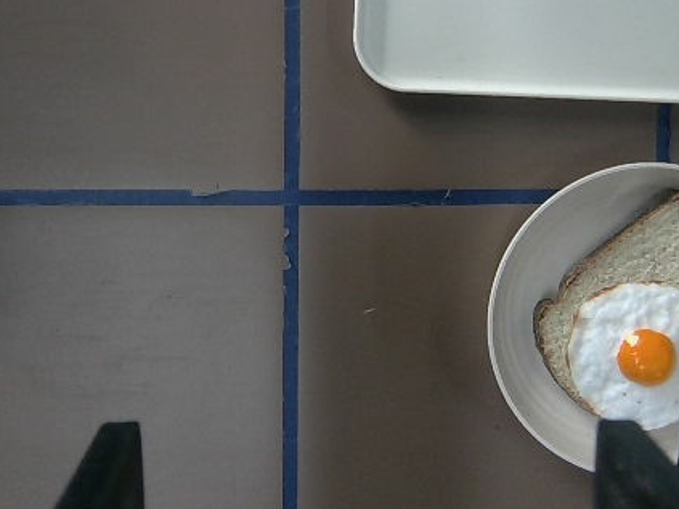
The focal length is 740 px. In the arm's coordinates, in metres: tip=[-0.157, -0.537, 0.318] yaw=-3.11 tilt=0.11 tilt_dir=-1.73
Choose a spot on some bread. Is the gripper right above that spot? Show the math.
Bread: at (673, 246)
Going straight down, the gripper lands at: (318, 257)
Offset right in the image ≈ 0.220 m
Offset up in the image ≈ 0.004 m
Image right, in the arm's axes = (cos(yaw), sin(yaw)) = (cos(-3.11), sin(-3.11)) = (-1.000, -0.032)
Image up, in the arm's axes = (-sin(yaw), cos(yaw)) = (0.032, -1.000)
Move = offset right * image right + offset up * image up = 0.220 * (-1.000, -0.032) + 0.004 * (0.032, -1.000) = (-0.220, -0.011) m
Target = tip + move = (-0.157, -0.537) + (-0.220, -0.011) = (-0.377, -0.548) m
Distance to move = sqrt((-0.220)^2 + (-0.011)^2) = 0.220 m
Lined up (within 0.02 m)? 0.220 >= 0.02, so no
